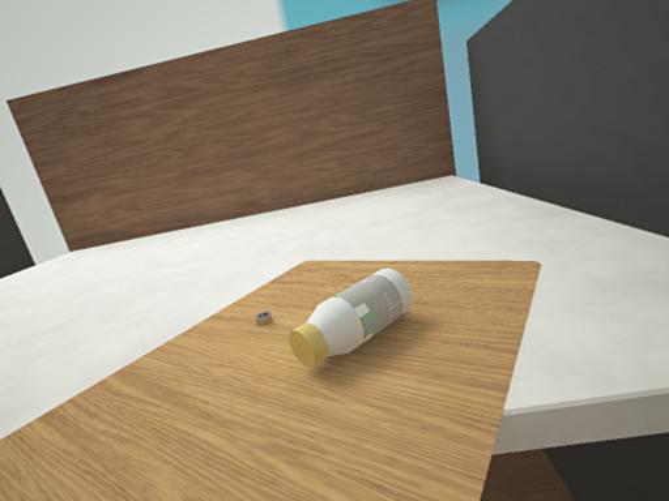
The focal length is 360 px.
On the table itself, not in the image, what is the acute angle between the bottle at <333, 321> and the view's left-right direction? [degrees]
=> Approx. 43 deg.
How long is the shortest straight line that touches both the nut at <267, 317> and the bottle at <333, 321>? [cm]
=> Approx. 8.4 centimeters.
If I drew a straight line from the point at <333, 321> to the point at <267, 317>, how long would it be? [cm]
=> Approx. 12.2 centimeters.
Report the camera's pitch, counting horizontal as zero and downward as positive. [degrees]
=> Approx. 15 deg.
